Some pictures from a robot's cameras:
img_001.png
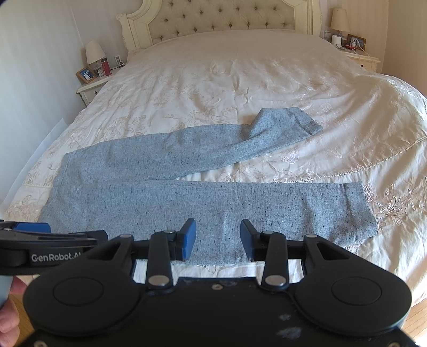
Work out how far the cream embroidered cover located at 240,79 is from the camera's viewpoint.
Roughly 82.6 centimeters.
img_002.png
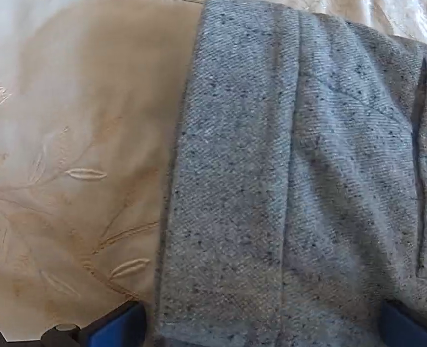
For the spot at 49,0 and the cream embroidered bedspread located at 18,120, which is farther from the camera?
The spot at 49,0 is the more distant one.
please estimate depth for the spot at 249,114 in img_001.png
62.7 centimeters, roughly.
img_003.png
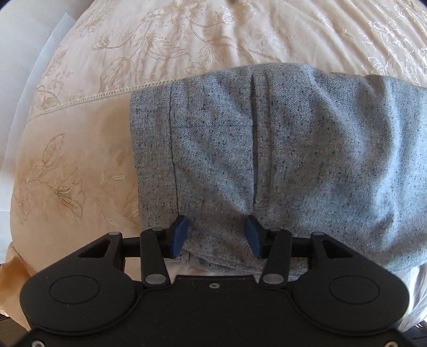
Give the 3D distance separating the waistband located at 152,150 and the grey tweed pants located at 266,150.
The distance is about 8.7 centimeters.
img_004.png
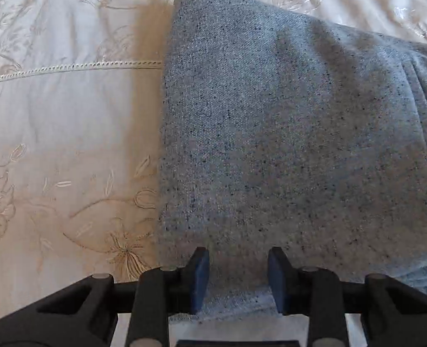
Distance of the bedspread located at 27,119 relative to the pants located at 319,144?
Just about 23.6 centimeters.
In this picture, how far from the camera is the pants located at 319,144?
Depth: 17.2 centimeters.
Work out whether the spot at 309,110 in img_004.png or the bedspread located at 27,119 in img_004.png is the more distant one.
The bedspread located at 27,119 in img_004.png is the more distant one.
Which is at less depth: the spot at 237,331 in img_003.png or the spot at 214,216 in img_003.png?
The spot at 237,331 in img_003.png.
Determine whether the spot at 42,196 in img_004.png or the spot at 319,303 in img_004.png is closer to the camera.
The spot at 319,303 in img_004.png is closest.
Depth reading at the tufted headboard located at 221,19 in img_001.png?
Depth: 143.7 centimeters.
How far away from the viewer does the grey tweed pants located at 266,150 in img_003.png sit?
I'd say 14.0 centimeters.
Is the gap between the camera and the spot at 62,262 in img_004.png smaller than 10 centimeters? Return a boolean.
false
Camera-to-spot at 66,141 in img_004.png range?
22.7 centimeters or so.
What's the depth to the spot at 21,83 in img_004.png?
Its depth is about 24.3 centimeters.
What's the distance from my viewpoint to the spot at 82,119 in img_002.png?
It's 16.0 centimeters away.
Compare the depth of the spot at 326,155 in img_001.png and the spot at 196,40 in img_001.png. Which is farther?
I think the spot at 196,40 in img_001.png.
